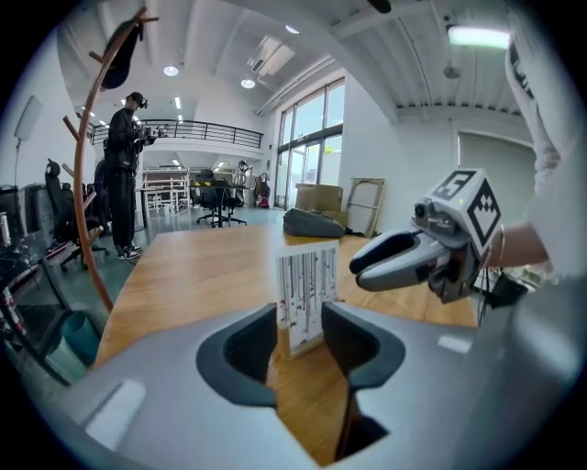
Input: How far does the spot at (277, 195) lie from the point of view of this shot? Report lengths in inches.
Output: That's 210.8 in.
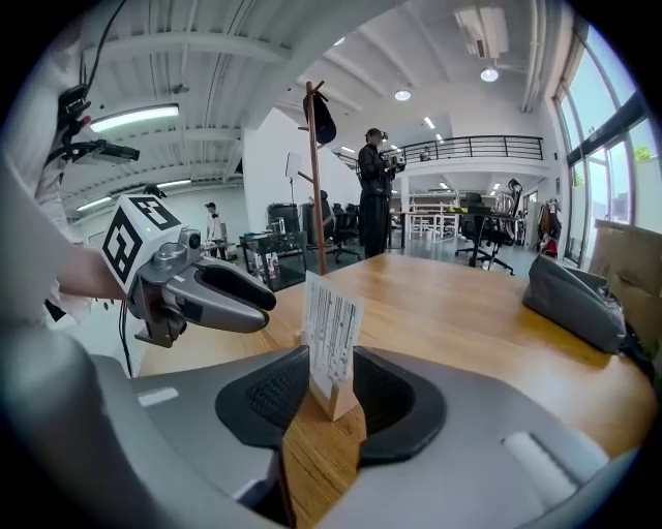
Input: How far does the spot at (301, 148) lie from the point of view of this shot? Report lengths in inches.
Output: That's 109.8 in.
